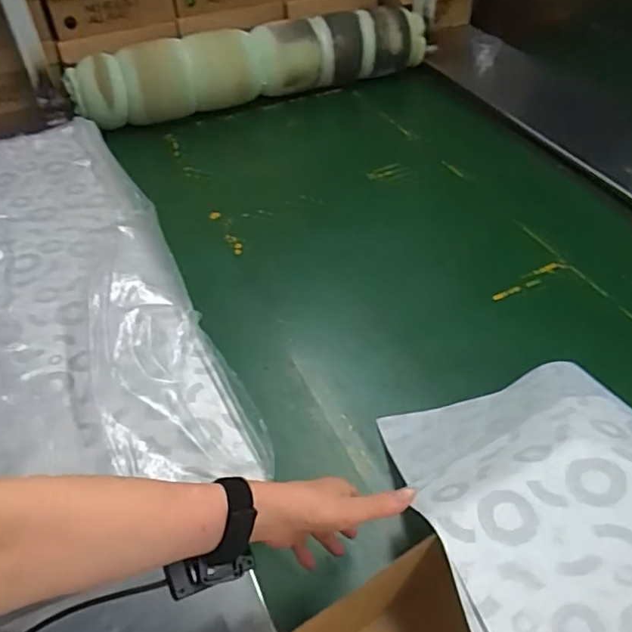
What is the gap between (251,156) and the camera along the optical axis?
3.982 feet

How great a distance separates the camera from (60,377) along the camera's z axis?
2.285 ft

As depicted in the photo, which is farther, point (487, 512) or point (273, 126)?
point (273, 126)

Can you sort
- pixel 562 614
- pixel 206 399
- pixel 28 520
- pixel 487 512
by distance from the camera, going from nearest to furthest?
pixel 28 520, pixel 562 614, pixel 487 512, pixel 206 399

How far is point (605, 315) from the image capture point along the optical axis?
0.84 meters

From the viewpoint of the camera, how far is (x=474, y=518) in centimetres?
48.1

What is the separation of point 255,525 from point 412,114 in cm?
111.3

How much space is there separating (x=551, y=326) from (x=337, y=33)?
863mm

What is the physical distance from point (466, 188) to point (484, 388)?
48.8cm

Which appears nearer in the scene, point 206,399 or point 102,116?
point 206,399

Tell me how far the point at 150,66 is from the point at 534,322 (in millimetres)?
973

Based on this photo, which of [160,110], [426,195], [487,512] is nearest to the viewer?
[487,512]

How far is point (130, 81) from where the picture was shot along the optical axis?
1.21 meters

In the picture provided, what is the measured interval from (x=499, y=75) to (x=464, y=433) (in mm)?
1137

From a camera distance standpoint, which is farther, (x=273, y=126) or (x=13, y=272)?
(x=273, y=126)

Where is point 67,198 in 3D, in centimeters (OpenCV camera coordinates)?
(-41.0, -19.3, 97.4)

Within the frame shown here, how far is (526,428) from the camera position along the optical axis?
0.59 meters

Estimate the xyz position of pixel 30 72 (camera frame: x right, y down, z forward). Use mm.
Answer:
(-554, -470, 1160)

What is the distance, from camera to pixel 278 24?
4.175ft

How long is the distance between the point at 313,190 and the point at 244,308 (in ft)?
1.25

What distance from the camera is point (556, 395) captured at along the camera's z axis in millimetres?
635

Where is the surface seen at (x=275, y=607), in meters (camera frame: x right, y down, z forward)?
(-0.041, 0.296, 0.574)

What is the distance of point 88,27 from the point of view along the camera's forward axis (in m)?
1.21
